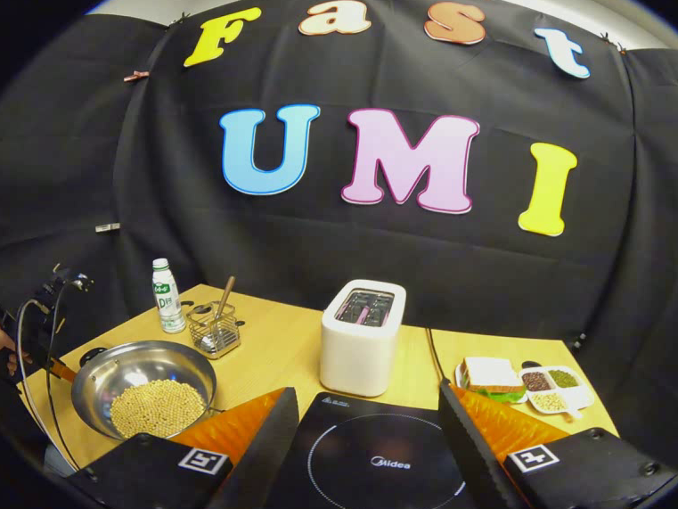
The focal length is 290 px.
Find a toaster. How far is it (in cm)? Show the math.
Location: (363, 338)
Endpoints: (321, 329), (396, 343)
Apparent size = √((396 - 321)² + (343 - 329)²) = 76 px
True size ≈ 12.1 cm
Depth = focal length · true size / apparent size = 290 · 12.1 / 76 = 46.2 cm
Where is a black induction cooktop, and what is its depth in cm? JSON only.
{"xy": [366, 471], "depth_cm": 27.0}
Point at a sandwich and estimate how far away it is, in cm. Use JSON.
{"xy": [509, 377], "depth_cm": 45.9}
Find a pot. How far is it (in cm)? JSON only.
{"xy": [142, 375], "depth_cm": 36.5}
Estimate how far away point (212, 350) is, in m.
0.517
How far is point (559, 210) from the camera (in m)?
0.717
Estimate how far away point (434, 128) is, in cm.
70.7
